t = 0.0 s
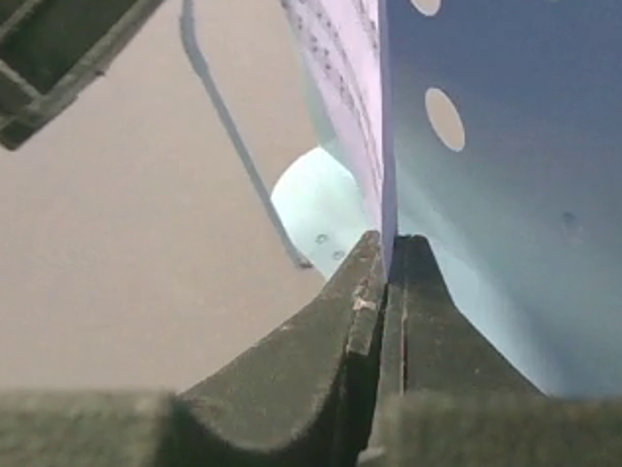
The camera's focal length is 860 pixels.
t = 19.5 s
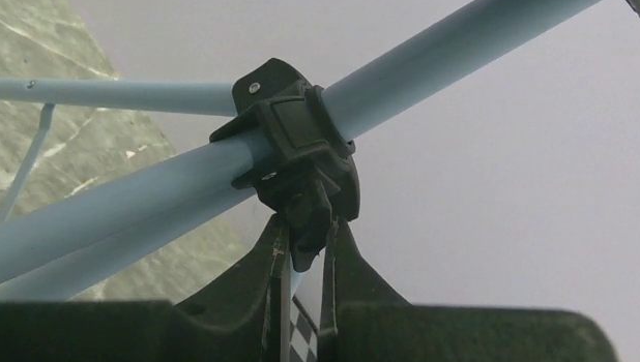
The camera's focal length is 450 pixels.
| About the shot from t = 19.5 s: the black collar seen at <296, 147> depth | 12.9 cm. |
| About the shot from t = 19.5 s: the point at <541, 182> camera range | 59.0 cm. |
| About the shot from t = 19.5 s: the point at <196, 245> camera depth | 53.6 cm. |
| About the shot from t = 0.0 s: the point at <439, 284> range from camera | 11.5 cm. |
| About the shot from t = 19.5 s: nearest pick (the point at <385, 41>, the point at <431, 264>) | The point at <385, 41>. |
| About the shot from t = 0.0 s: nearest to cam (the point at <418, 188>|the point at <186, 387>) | The point at <418, 188>. |
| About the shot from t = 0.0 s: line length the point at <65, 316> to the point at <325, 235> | 48.2 cm. |
